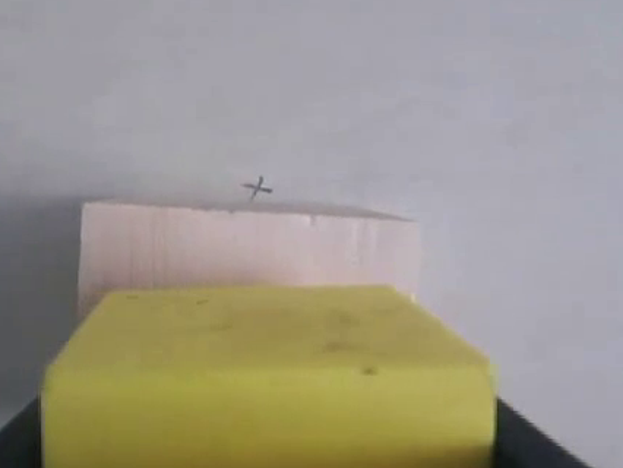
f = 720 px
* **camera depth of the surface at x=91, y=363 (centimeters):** 9.0
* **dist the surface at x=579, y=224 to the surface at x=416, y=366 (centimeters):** 18.1
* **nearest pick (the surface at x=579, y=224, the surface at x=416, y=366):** surface at x=416, y=366
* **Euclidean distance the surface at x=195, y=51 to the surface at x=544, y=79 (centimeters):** 11.7
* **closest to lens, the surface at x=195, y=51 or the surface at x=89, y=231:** surface at x=89, y=231
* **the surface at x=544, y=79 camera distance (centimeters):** 24.9
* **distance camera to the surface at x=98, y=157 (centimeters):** 23.7
